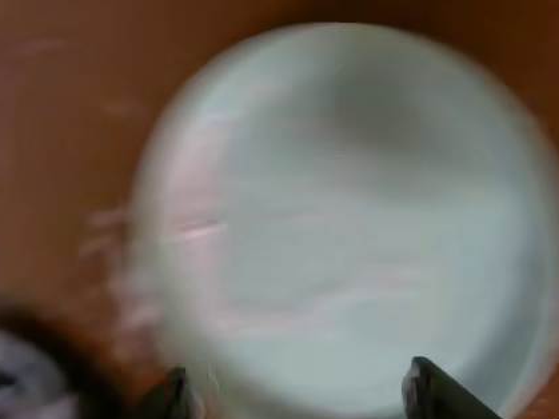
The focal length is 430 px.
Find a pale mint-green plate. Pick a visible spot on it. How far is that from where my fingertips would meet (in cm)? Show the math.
Where the fingertips would meet: pixel (287, 397), depth ≈ 9.5 cm
Pale mint-green plate: pixel (355, 238), depth ≈ 20.8 cm
Forward = object depth - fingertip depth = 20.8 - 9.5 = 11.3 cm
Right of the fingertips ≈ 3.2 cm
Down from the fingertips ≈ -3.5 cm
Straight-line distance = sqrt(forward^2 + right^2 + down^2) = sqrt(11.3^2 + 3.2^2 + (-3.5)^2) = 12.3 cm
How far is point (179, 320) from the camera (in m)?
0.261
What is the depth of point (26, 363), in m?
0.319
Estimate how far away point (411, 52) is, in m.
0.191
